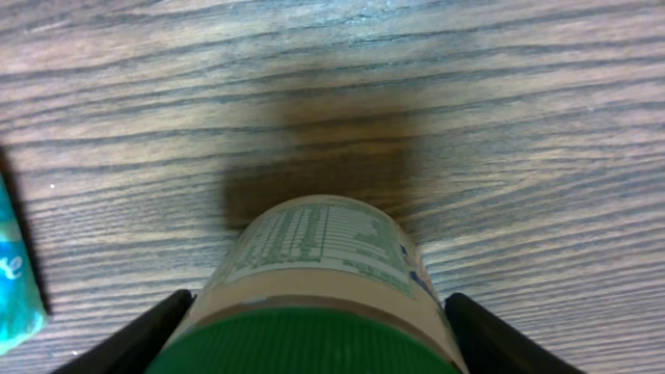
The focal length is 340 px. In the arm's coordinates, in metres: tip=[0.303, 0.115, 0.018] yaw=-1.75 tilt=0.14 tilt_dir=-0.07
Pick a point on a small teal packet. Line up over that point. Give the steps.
Small teal packet: pixel (22, 306)
Going straight down, the gripper lands at: (330, 262)
Gap right in the image ≈ -0.110 m
Gap up in the image ≈ -0.016 m
Image right, in the arm's axes = (cos(yaw), sin(yaw)) = (cos(-1.75), sin(-1.75)) = (-0.178, -0.984)
Image up, in the arm's axes = (-sin(yaw), cos(yaw)) = (0.984, -0.178)
Move = gap right · image right + gap up · image up = -0.110 · (-0.178, -0.984) + (-0.016) · (0.984, -0.178) = (0.004, 0.111) m
Target = tip + move = (0.303, 0.115) + (0.004, 0.111) = (0.307, 0.226) m
Distance to move = √(0.004² + 0.111²) = 0.111 m
Lined up to begin with (within 0.02 m)? 0.111 ≥ 0.02, so no
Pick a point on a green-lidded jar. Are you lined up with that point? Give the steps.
Green-lidded jar: pixel (317, 302)
Going straight down, the gripper lands at: (330, 262)
Gap right in the image ≈ -0.001 m
Gap up in the image ≈ 0.022 m (measured in the arm's xy plane; from this camera angle, the point appears below the landing spot)
Image right, in the arm's axes = (cos(yaw), sin(yaw)) = (cos(-1.75), sin(-1.75)) = (-0.178, -0.984)
Image up, in the arm's axes = (-sin(yaw), cos(yaw)) = (0.984, -0.178)
Move = gap right · image right + gap up · image up = -0.001 · (-0.178, -0.984) + 0.022 · (0.984, -0.178) = (0.022, -0.003) m
Target = tip + move = (0.303, 0.115) + (0.022, -0.003) = (0.325, 0.112) m
Distance to move = √(0.022² + (-0.003)²) = 0.022 m
Lined up (within 0.02 m)? 0.022 ≥ 0.02, so no
